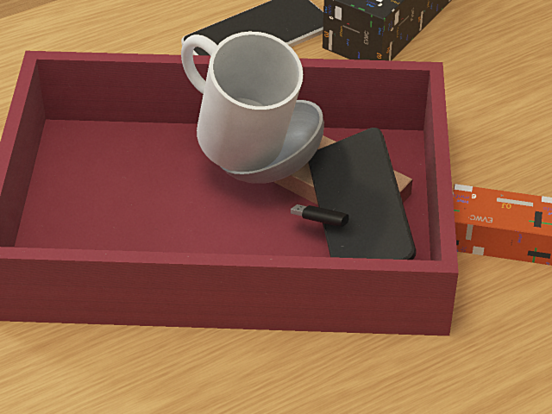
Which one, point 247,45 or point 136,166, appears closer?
point 247,45

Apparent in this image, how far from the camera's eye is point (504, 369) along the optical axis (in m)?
1.08

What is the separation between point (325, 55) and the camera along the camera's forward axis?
136.5 centimetres

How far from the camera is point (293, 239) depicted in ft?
3.87

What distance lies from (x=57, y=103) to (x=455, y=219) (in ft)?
1.28

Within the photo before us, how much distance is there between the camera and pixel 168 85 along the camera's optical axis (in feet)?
4.12

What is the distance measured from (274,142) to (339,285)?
15.3 cm

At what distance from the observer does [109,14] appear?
1.41 metres

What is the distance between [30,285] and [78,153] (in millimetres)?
207

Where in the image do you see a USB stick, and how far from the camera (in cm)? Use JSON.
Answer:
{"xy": [321, 215], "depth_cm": 115.1}

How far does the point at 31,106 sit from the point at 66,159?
60 mm

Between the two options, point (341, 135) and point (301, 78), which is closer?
point (301, 78)

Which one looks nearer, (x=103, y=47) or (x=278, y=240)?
(x=278, y=240)

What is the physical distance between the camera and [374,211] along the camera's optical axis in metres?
1.15

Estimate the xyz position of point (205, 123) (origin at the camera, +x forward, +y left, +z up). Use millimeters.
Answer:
(1152, 59, 70)

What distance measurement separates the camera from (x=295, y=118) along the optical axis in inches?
48.44

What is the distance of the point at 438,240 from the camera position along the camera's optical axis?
1094 mm

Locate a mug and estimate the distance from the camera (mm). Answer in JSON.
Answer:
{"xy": [247, 82], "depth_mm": 1191}

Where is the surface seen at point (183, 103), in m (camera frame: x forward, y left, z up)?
(1.268, 0.086, 0.096)
